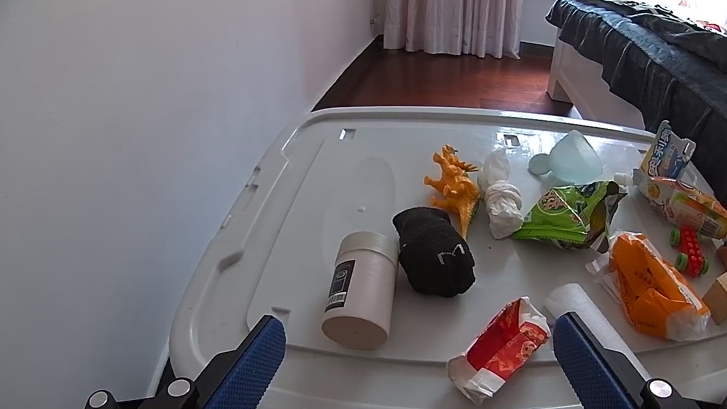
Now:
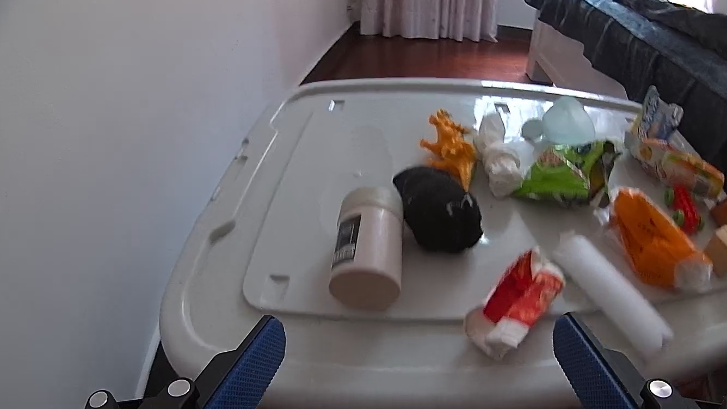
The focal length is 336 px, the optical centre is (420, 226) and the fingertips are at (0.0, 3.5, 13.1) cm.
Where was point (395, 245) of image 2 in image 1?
[386, 291]
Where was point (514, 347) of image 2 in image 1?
[490, 396]
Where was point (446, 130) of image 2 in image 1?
[450, 169]
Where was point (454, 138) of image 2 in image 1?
[457, 177]
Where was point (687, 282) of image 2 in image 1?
[679, 334]
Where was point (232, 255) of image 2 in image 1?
[239, 285]
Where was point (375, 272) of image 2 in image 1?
[363, 318]
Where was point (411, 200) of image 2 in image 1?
[406, 244]
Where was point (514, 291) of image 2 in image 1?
[499, 339]
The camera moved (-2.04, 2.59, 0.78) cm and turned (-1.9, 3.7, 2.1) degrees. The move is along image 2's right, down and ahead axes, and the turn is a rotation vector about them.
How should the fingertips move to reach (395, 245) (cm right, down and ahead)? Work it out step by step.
In image 1: (386, 291)
Lens distortion: small
Corrected for the turn = (386, 291) rotated by (1.9, -3.7, -2.1) degrees = (366, 282)
Disparity in y = 282 − 245 = 37 px
Pixels from centre = 282 − 226 = 56 px
Depth = (focal length × move down − pixels from centre × move ahead) / disparity = (336 × 2.59 − 56 × 0.78) / 37 = (870.24 − 43.68) / 37 = 826.56 / 37 = 22.3 cm
Right of the camera = (x − centre x) × depth / focal length = (395 − 420) × 22.3 / 336 = -1.7 cm
Down from the camera = (y − centre y) × depth / focal length = (245 − 226) × 22.3 / 336 = 1.3 cm
Offset = (right, down, depth) − fingertips = (-1.7, 1.3, 22.3) − (0.0, 3.5, 13.1) = (-1.7, -2.2, 9.2) cm
Is that point where the fingertips would close? no
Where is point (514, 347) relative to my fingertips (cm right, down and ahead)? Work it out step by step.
In image 1: (490, 396)
Lens distortion: large, but it mostly cancels out here
Corrected for the turn = (490, 396) rotated by (1.9, -3.7, -2.1) degrees = (472, 378)
Disparity in x = 472 − 514 = -42 px
Pixels from centre = 472 − 420 = 52 px
Depth = (focal length × move right − pixels from centre × move ahead) / disparity = (336 × (-2.04) − 52 × 0.78) / (-42) = (-685.44 − 40.56) / (-42) = -726 / (-42) = 17.3 cm
Right of the camera ≈ 5.2 cm
Down from the camera ≈ 6.7 cm
Offset = (right, down, depth) − fingertips = (5.2, 6.7, 17.3) − (0.0, 3.5, 13.1) = (5.2, 3.2, 4.2) cm
Is that point where the fingertips would close? no
